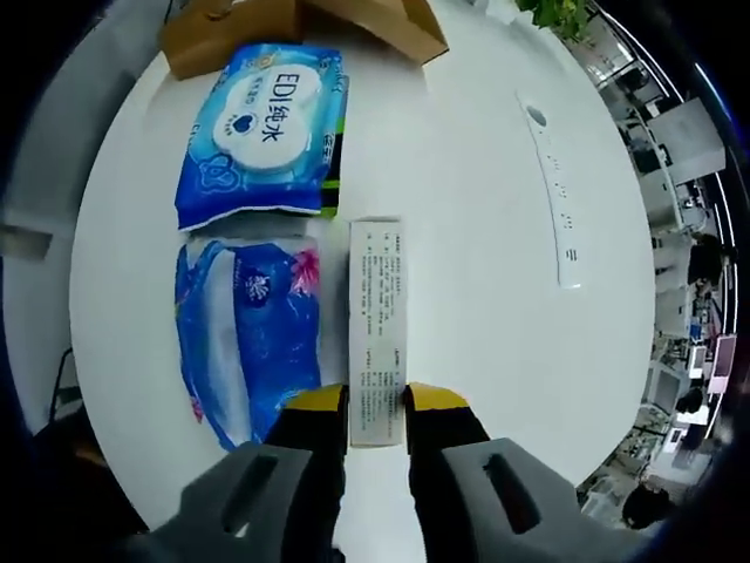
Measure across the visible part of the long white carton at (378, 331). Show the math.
Physical span ≈ 2.6 cm
Edges: (349, 331), (406, 331)
Span in pixels = 406 − 349 = 57 px
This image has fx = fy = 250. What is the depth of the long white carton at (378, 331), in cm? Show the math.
Distance = focal length × physical span ÷ span in pixels = 250 × 2.6 ÷ 57 = 11.4 cm
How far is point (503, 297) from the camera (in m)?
0.209
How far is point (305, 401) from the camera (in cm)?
8.9
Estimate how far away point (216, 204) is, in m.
0.123
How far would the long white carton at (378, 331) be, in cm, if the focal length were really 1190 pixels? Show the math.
Distance = focal length × physical span ÷ span in pixels = 1190 × 2.6 ÷ 57 = 54.3 cm
